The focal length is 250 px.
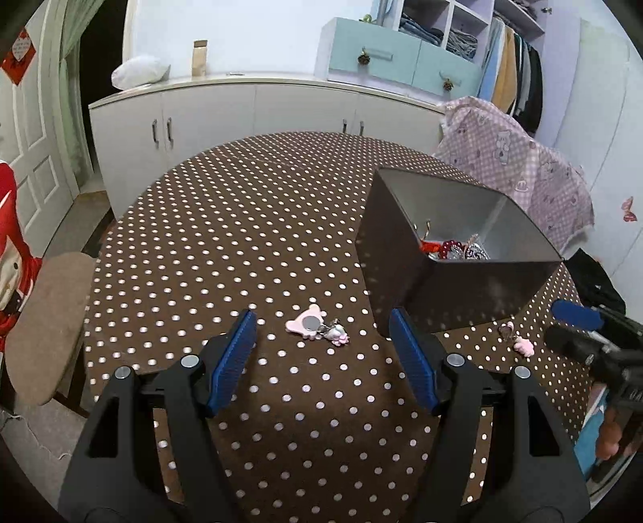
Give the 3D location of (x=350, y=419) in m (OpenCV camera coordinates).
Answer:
(0.014, 0.084, 0.101)

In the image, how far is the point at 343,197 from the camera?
0.252 m

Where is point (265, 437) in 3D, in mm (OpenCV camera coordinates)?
(-27, 88, 88)

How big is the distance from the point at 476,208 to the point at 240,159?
274 millimetres

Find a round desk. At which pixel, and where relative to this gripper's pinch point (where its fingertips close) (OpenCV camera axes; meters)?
(224, 225), offset (-0.081, -0.054, 0.063)

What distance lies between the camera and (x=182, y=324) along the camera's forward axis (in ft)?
0.406

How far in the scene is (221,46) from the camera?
869 millimetres

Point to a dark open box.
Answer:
(406, 257)

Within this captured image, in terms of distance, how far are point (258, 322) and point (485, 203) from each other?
8.32 inches

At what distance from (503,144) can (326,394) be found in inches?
37.81

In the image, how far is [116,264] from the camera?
14.2 centimetres

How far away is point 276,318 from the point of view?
14.0 centimetres

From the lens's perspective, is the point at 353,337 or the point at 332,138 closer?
the point at 353,337

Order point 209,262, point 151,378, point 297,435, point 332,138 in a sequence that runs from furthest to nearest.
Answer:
1. point 332,138
2. point 209,262
3. point 297,435
4. point 151,378

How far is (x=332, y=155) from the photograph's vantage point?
339 millimetres

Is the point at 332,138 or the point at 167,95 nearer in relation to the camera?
the point at 332,138

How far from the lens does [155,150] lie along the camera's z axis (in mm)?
779

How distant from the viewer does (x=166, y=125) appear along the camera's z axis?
0.726 metres

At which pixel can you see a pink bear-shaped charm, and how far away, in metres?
(307, 324), 0.135 metres

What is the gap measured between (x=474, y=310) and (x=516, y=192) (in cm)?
75.5
